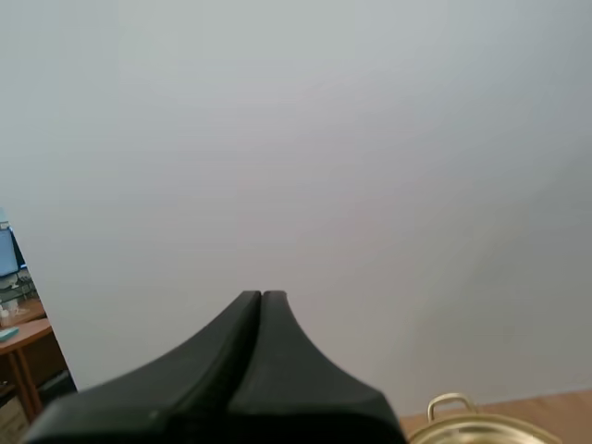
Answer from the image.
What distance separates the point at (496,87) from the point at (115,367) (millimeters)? 666 millimetres
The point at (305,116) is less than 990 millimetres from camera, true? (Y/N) Y
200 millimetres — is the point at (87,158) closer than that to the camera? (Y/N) N
